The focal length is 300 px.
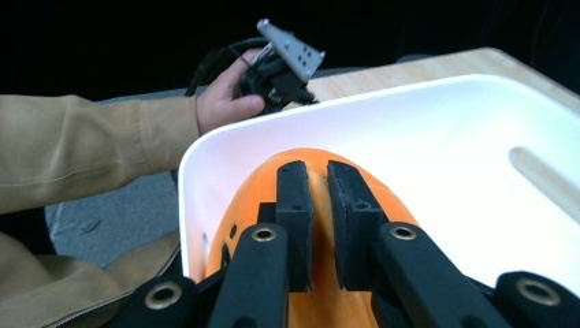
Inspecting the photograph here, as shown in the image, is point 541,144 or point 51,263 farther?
point 51,263

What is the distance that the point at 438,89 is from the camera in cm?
23.1

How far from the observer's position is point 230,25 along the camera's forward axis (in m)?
1.199

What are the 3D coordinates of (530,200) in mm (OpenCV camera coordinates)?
(190, 29, 233)

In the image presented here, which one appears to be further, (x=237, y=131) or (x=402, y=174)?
(x=402, y=174)

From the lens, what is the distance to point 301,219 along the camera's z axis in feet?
0.247

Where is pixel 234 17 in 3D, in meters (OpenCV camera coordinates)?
(-0.219, -0.585, 1.180)

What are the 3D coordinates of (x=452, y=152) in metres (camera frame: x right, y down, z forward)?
(0.153, -0.011, 0.279)

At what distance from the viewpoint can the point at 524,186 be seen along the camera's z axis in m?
0.235

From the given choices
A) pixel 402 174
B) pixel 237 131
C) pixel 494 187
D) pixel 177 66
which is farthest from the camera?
pixel 177 66

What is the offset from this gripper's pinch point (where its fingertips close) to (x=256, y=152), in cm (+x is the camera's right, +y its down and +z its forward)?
(-3.3, -1.5, 10.4)

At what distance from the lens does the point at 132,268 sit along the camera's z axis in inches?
11.64

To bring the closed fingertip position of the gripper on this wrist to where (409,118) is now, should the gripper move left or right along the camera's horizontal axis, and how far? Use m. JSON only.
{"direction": "right", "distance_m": 0.091}

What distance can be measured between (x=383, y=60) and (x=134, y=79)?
3.858ft

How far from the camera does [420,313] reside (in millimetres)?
50

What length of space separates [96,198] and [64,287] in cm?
97.7

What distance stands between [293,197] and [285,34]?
0.247 meters

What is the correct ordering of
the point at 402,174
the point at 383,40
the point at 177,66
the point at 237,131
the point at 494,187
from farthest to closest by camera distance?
the point at 383,40
the point at 177,66
the point at 402,174
the point at 494,187
the point at 237,131

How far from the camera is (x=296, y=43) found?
0.300 meters

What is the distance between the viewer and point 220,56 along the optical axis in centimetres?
34.3

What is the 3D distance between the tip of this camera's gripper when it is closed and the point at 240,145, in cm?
10.6

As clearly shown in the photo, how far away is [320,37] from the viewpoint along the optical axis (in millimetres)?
1338

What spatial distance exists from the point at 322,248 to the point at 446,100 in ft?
0.683

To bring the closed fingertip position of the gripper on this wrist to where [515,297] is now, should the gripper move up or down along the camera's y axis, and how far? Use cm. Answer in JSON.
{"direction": "down", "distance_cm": 1.7}

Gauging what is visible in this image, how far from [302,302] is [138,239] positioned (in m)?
1.059

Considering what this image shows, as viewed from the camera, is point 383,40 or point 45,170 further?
point 383,40

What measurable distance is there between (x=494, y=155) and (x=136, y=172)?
1.187ft
